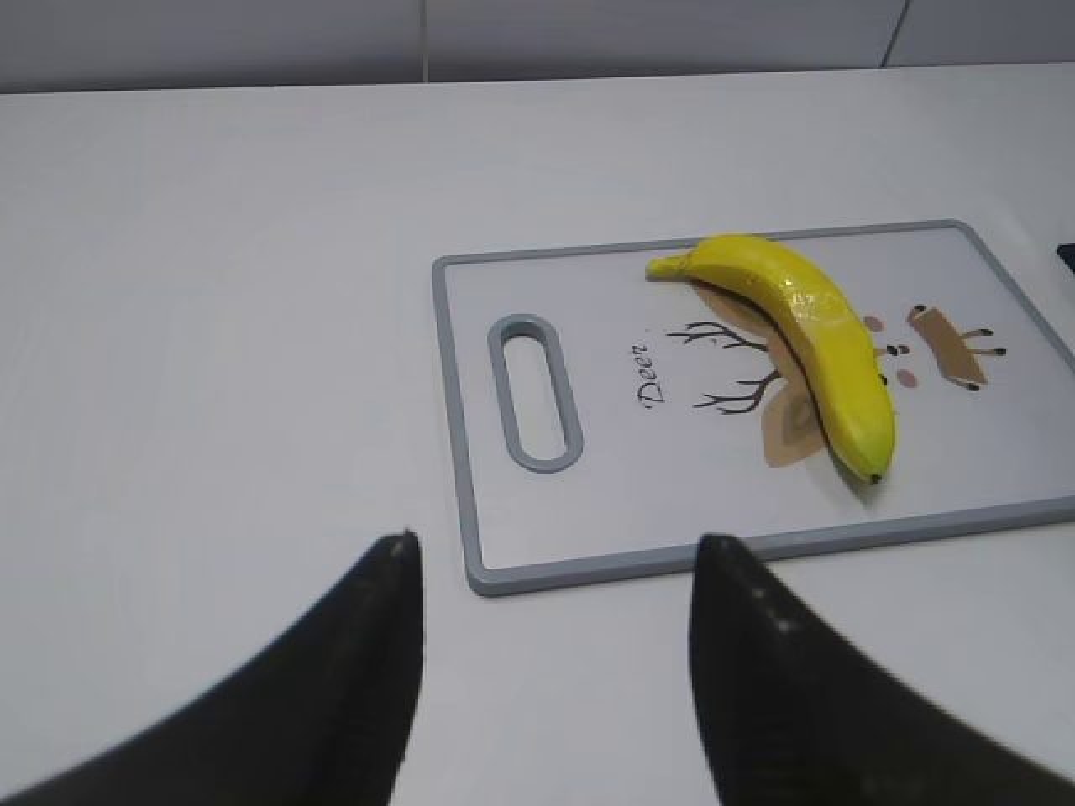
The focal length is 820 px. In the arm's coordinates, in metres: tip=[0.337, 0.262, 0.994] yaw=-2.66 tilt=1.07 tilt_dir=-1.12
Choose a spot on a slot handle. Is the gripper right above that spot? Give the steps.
Slot handle: at (534, 387)
Spot straight below the gripper: below the image
Error right in the image ~ 0.006 m
Error up in the image ~ 0.235 m
Image right, in the arm's axes = (cos(yaw), sin(yaw)) = (cos(-2.66), sin(-2.66)) = (-0.886, -0.463)
Image up, in the arm's axes = (-sin(yaw), cos(yaw)) = (0.463, -0.886)
Move = error right * image right + error up * image up = 0.006 * (-0.886, -0.463) + 0.235 * (0.463, -0.886) = (0.103, -0.211) m
Goal = tip + move = (0.337, 0.262) + (0.103, -0.211) = (0.440, 0.051) m
Length of the move = sqrt(0.103**2 + (-0.211)**2) = 0.235 m
Lined up (within 0.02 m)? 0.235 >= 0.02, so no
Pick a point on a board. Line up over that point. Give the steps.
Board: at (462, 422)
Spot straight below the gripper: below the image
Error right in the image ~ -0.031 m
Error up in the image ~ 0.207 m
Image right, in the arm's axes = (cos(yaw), sin(yaw)) = (cos(-2.66), sin(-2.66)) = (-0.886, -0.463)
Image up, in the arm's axes = (-sin(yaw), cos(yaw)) = (0.463, -0.886)
Move = error right * image right + error up * image up = -0.031 * (-0.886, -0.463) + 0.207 * (0.463, -0.886) = (0.123, -0.169) m
Goal = tip + move = (0.337, 0.262) + (0.123, -0.169) = (0.460, 0.093) m
Length of the move = sqrt(0.123**2 + (-0.169)**2) = 0.209 m
Lined up before moving (within 0.02 m)? 0.209 >= 0.02, so no
